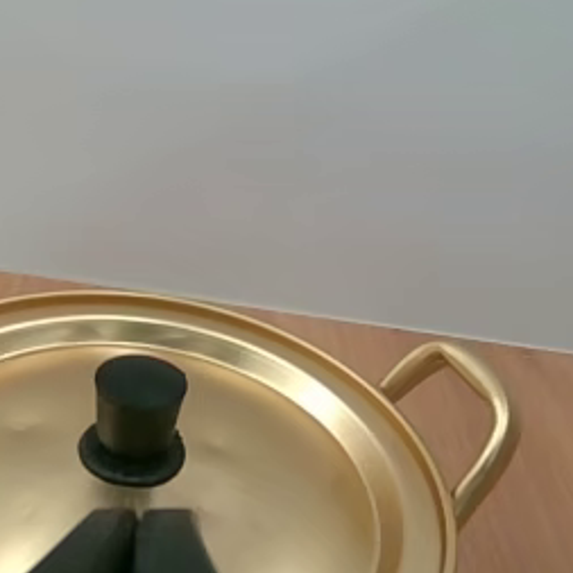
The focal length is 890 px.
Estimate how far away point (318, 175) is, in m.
0.406
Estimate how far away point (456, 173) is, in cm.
40.6
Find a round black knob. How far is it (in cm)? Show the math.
Position in the image: (134, 442)
Endpoints: (129, 485), (137, 357)
Size in pixels = √((137 - 129)² + (485 - 357)²) = 128 px
Real size ≈ 3.3 cm
Depth = focal length · real size / size in pixels = 890 · 3.3 / 128 = 22.9 cm
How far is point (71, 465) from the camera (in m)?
0.227
